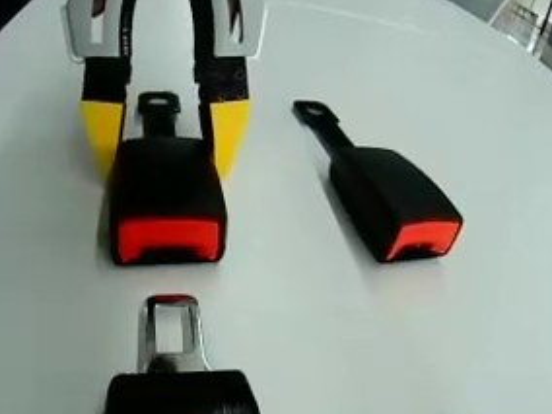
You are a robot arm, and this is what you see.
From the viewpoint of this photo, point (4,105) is 0.266 metres away.
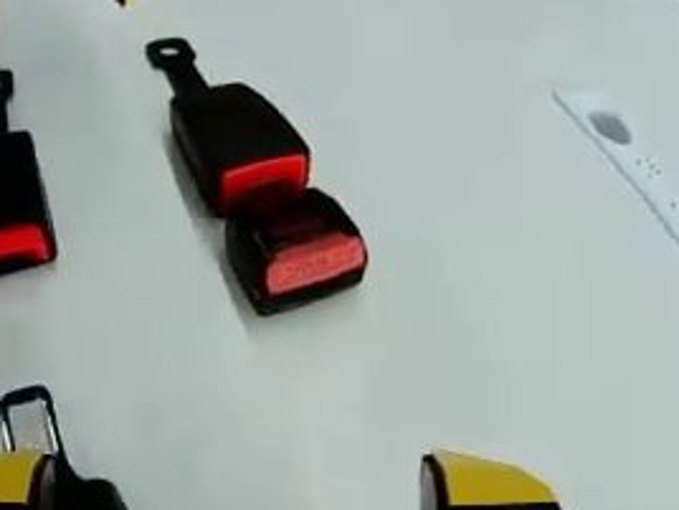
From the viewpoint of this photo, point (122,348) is 0.204 metres away.
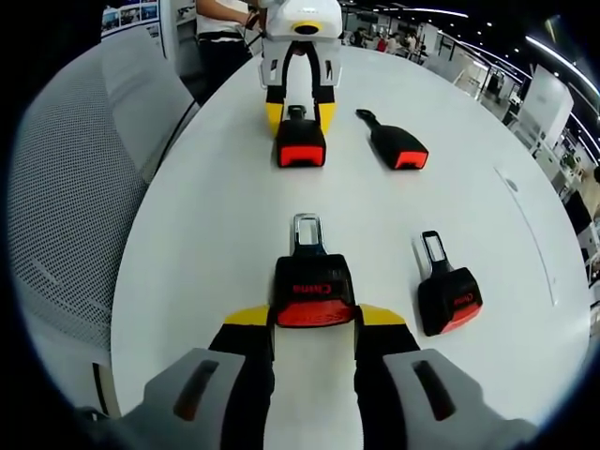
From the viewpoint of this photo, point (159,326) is 0.110 metres away.
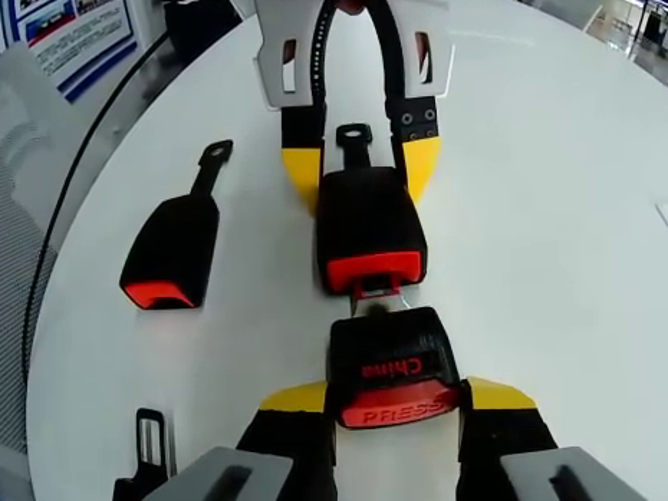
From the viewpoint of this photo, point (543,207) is 0.173 metres away.
